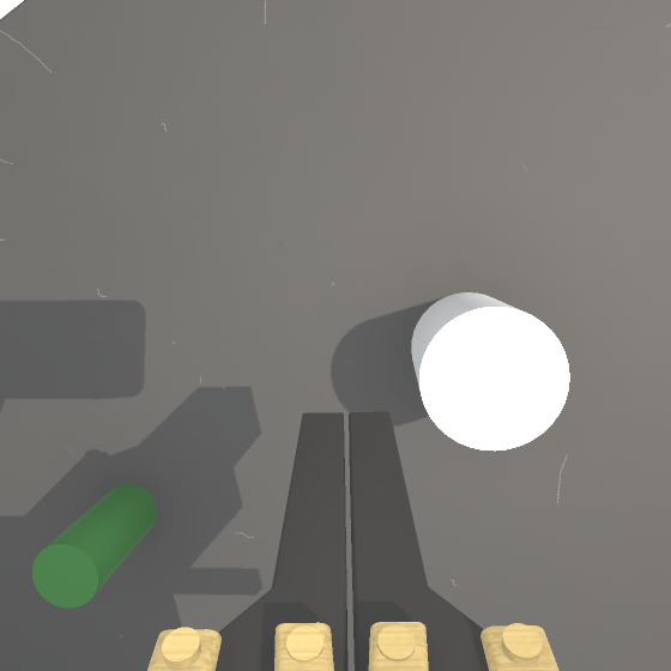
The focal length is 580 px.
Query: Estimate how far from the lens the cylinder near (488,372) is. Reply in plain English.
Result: The depth is 0.151 meters.
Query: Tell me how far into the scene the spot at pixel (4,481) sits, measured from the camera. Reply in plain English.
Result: 0.224 meters or so.
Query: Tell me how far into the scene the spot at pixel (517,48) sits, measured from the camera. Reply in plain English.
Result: That's 0.186 meters.
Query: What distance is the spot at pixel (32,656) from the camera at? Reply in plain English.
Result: The depth is 0.235 meters.
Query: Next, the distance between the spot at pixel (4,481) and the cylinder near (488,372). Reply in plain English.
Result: About 0.189 meters.
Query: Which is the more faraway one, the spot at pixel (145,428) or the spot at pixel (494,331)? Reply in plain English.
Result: That's the spot at pixel (145,428).
